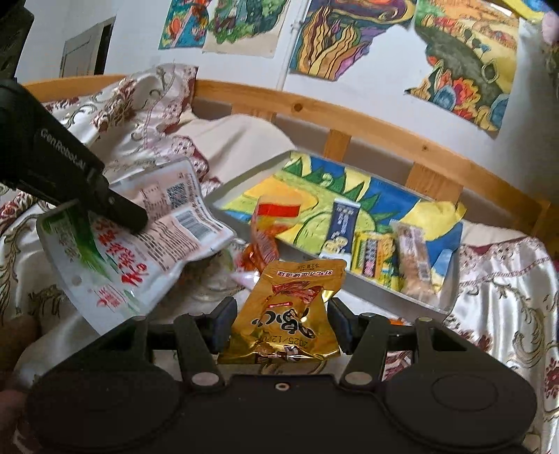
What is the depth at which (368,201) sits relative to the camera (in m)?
0.441

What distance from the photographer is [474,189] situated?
418 mm

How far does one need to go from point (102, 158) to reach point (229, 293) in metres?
0.378

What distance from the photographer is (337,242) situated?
0.341 metres

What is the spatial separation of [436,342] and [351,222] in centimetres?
31.8

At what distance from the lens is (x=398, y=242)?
324 millimetres

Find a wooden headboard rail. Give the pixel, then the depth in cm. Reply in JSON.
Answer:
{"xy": [349, 119], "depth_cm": 48.7}

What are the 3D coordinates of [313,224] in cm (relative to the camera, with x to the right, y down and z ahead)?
(4.6, -2.4, 38.5)

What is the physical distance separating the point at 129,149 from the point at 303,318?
0.497 meters

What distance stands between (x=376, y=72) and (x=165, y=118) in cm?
48.6

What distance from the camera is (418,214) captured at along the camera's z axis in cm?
41.5

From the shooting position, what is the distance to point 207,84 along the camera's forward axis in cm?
60.0

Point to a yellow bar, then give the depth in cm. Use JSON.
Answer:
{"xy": [372, 255], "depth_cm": 32.3}

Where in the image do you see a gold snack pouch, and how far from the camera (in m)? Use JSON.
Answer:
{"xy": [290, 314], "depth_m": 0.134}

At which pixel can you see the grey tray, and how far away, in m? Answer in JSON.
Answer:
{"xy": [367, 283], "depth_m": 0.269}

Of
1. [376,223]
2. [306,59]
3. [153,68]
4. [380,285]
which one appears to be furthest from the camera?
[306,59]

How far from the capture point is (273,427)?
0.042m

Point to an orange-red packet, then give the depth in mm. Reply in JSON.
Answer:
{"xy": [266, 241], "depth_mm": 268}

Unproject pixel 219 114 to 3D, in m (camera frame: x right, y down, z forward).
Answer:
(-0.168, -0.336, 0.625)

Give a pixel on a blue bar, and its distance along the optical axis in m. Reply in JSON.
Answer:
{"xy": [342, 224], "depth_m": 0.375}

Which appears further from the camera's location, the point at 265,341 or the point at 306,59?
the point at 306,59

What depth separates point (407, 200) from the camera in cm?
43.0

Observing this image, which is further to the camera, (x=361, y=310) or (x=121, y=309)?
(x=361, y=310)
